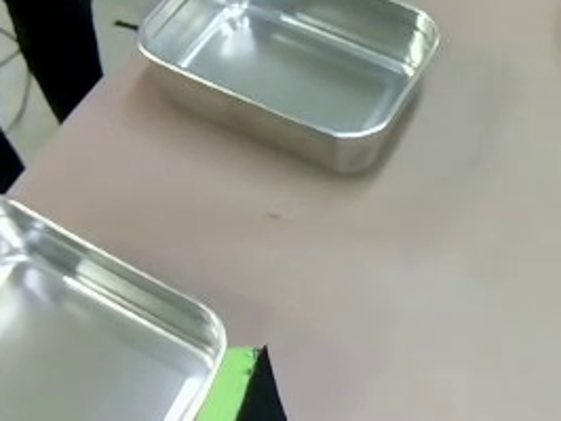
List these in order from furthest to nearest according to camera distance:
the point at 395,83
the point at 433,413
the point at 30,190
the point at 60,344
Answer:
1. the point at 395,83
2. the point at 30,190
3. the point at 60,344
4. the point at 433,413

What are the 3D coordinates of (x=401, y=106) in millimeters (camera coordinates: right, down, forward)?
(77, -67, 482)

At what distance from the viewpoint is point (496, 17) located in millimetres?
578

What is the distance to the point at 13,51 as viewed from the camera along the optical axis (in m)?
1.82

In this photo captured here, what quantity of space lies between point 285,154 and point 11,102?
139.7cm

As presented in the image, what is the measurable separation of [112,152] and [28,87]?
1.35m

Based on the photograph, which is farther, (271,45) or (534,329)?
(271,45)

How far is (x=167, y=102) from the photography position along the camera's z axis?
53.7 centimetres

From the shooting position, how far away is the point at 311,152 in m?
0.49

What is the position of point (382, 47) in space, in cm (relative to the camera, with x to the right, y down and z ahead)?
(7.3, -11.9, 54.4)

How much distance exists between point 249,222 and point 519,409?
20.1 cm

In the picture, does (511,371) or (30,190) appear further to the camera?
(30,190)

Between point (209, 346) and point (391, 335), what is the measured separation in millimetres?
106

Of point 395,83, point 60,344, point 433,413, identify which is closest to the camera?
point 433,413

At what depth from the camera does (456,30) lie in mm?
571

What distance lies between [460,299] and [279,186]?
138 millimetres

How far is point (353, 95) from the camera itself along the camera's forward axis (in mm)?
541

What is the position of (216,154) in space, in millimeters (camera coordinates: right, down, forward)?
(-44, -37, 513)

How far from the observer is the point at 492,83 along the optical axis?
1.779ft

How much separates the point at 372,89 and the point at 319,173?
0.08 m

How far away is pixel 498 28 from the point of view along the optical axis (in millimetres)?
573

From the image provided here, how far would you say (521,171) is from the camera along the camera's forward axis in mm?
499

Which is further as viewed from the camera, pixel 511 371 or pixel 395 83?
pixel 395 83
